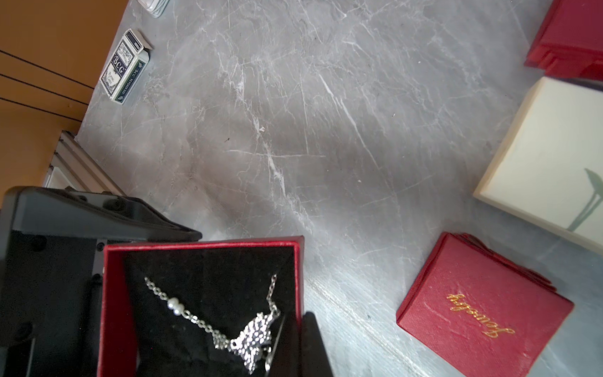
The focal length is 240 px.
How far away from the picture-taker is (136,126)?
0.403 metres

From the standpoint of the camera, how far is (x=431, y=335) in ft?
0.637

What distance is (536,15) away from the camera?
0.203 meters

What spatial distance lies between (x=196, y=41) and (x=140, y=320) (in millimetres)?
377

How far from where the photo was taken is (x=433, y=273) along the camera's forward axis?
0.649 ft

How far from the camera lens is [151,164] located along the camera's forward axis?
0.379 meters

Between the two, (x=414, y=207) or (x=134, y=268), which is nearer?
(x=134, y=268)

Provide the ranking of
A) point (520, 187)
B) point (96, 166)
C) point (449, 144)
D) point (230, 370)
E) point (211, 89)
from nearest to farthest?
1. point (230, 370)
2. point (520, 187)
3. point (449, 144)
4. point (211, 89)
5. point (96, 166)

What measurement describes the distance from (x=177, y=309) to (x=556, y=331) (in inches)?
9.54

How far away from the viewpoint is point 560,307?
166 mm

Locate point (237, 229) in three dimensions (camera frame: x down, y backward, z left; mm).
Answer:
(48, -304, 82)

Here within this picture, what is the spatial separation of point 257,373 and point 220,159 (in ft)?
0.873

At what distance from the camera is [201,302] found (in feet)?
0.345

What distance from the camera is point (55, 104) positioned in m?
0.474

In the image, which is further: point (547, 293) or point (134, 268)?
point (547, 293)

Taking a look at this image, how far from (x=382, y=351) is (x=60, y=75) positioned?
0.687m

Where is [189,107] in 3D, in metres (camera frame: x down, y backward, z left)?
(-0.112, -0.357, 0.168)
